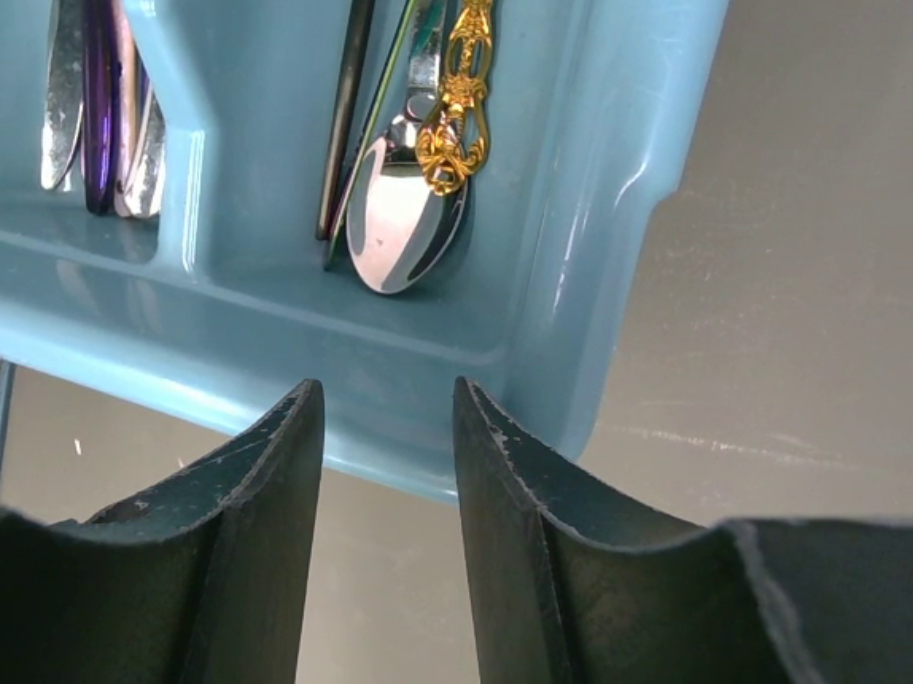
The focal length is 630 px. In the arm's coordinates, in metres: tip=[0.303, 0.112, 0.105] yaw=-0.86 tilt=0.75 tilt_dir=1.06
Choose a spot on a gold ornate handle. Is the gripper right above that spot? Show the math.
Gold ornate handle: at (447, 159)
Where the gripper would land: (422, 360)
Gap right in the picture ≈ -0.004 m
Gap up in the picture ≈ 0.058 m
Picture right, in the arm's axes = (cos(yaw), sin(yaw)) = (cos(-0.86), sin(-0.86)) = (0.652, -0.758)
Picture up, in the arm's axes = (-sin(yaw), cos(yaw)) = (0.758, 0.652)
Move = gap right × picture right + gap up × picture up = -0.004 × (0.652, -0.758) + 0.058 × (0.758, 0.652) = (0.041, 0.041) m
Goal = tip + move = (0.303, 0.112) + (0.041, 0.041) = (0.344, 0.153) m
Distance to move = √(0.041² + 0.041²) = 0.058 m
Lined up (within 0.02 m)? 0.058 ≥ 0.02, so no
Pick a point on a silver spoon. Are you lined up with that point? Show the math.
Silver spoon: at (401, 226)
Where the gripper would land: (422, 360)
Gap right in the picture ≈ -0.018 m
Gap up in the picture ≈ 0.036 m
Picture right, in the arm's axes = (cos(yaw), sin(yaw)) = (cos(-0.86), sin(-0.86)) = (0.652, -0.758)
Picture up, in the arm's axes = (-sin(yaw), cos(yaw)) = (0.758, 0.652)
Move = gap right × picture right + gap up × picture up = -0.018 × (0.652, -0.758) + 0.036 × (0.758, 0.652) = (0.016, 0.037) m
Goal = tip + move = (0.303, 0.112) + (0.016, 0.037) = (0.319, 0.149) m
Distance to move = √(0.016² + 0.037²) = 0.040 m
Lined up (within 0.02 m)? 0.040 ≥ 0.02, so no
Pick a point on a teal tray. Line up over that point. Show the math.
Teal tray: at (193, 314)
Where the gripper would land: (422, 360)
Gap right in the picture ≈ -0.073 m
Gap up in the picture ≈ 0.009 m
Picture right, in the arm's axes = (cos(yaw), sin(yaw)) = (cos(-0.86), sin(-0.86)) = (0.652, -0.758)
Picture up, in the arm's axes = (-sin(yaw), cos(yaw)) = (0.758, 0.652)
Move = gap right × picture right + gap up × picture up = -0.073 × (0.652, -0.758) + 0.009 × (0.758, 0.652) = (-0.041, 0.061) m
Goal = tip + move = (0.303, 0.112) + (-0.041, 0.061) = (0.262, 0.173) m
Distance to move = √((-0.041)² + 0.061²) = 0.073 m
Lined up before the move (within 0.02 m)? 0.073 ≥ 0.02, so no
